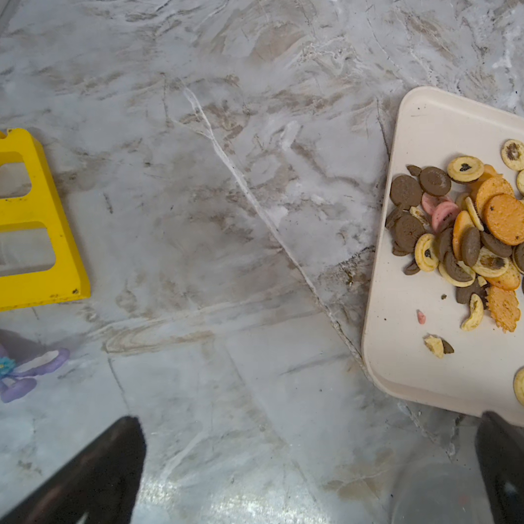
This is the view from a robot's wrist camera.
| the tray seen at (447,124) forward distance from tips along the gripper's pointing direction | 0.28 m |
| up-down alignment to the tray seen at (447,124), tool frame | up: 0.04 m |
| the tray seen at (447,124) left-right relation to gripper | right |
